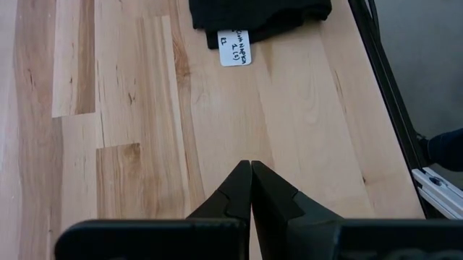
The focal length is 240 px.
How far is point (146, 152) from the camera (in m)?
0.235
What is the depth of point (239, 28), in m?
0.269
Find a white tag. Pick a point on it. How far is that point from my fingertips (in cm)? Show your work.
Where the fingertips would meet: at (254, 173), depth ≈ 11.0 cm
White tag: at (234, 38), depth ≈ 26.8 cm
Forward = object depth - fingertip depth = 26.8 - 11.0 = 15.8 cm
Right of the fingertips ≈ -0.9 cm
Down from the fingertips ≈ -12.7 cm
Straight-line distance = sqrt(forward^2 + right^2 + down^2) = sqrt(15.8^2 + (-0.9)^2 + (-12.7)^2) = 20.3 cm
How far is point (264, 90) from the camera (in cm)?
25.9
